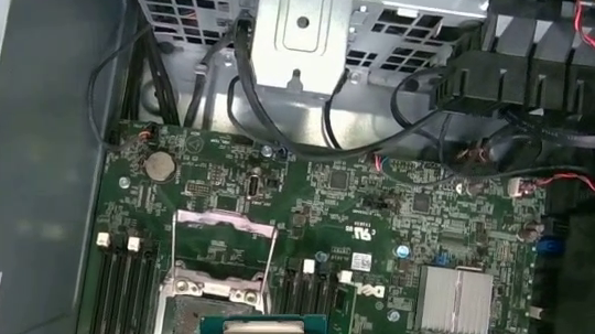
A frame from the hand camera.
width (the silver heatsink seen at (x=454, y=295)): 2 in.
